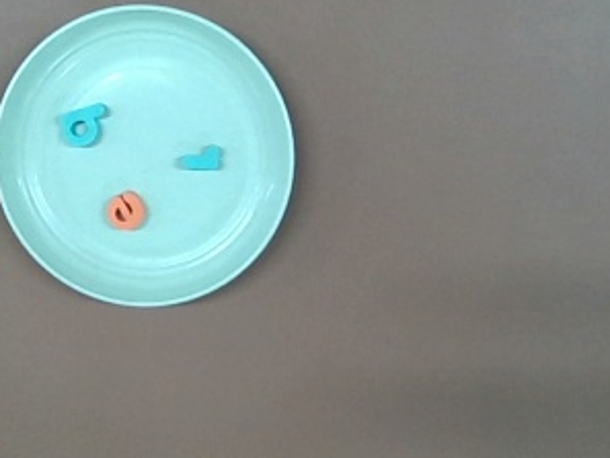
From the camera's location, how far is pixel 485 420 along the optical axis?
591 mm

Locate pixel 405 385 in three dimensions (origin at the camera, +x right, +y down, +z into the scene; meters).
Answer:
(0.071, 0.112, 0.582)

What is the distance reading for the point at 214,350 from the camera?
56.7cm

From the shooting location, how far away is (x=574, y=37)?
1.807 ft

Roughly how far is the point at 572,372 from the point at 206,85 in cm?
32.9

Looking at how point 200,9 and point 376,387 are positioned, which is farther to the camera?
point 376,387

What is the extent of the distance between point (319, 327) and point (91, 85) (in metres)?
0.231

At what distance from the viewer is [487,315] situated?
0.578 meters

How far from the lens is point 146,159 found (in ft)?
1.755

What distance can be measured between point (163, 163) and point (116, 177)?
34mm

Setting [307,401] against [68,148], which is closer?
[68,148]

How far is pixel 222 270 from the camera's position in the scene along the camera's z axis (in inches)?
21.17

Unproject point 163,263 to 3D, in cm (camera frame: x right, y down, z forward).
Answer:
(-9.8, 2.4, 54.4)

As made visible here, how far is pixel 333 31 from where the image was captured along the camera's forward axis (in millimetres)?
537

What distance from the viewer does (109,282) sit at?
537 mm

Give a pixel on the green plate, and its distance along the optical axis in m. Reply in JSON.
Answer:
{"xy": [159, 62], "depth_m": 0.524}

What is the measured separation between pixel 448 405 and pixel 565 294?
11.3cm
